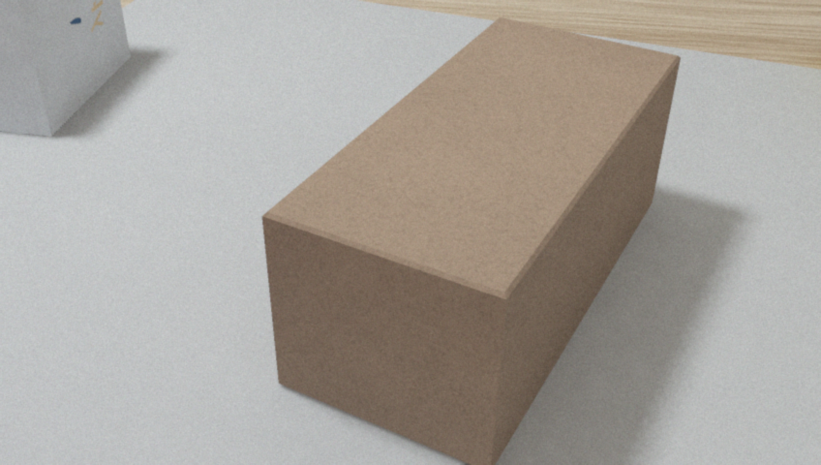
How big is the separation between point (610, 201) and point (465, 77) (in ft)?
0.161

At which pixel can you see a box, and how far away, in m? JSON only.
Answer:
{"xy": [468, 234], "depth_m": 0.180}

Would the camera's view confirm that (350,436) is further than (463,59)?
No

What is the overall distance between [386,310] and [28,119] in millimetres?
177

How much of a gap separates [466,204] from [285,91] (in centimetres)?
16.2

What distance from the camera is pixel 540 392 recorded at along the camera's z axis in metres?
0.213

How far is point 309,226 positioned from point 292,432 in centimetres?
5.0

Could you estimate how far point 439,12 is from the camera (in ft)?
1.300

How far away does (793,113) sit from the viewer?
32.5cm

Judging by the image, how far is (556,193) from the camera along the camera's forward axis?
0.193 metres

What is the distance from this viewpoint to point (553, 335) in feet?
0.684

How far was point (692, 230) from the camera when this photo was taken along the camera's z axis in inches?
10.49

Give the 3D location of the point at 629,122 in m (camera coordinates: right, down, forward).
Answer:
(0.052, -0.026, 0.218)

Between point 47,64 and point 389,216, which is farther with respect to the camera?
point 47,64

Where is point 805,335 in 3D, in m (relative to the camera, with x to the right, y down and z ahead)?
(0.098, 0.026, 0.230)

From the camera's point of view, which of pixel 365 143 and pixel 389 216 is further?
pixel 365 143

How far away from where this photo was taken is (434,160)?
0.666ft

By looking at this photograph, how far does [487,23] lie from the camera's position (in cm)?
38.6
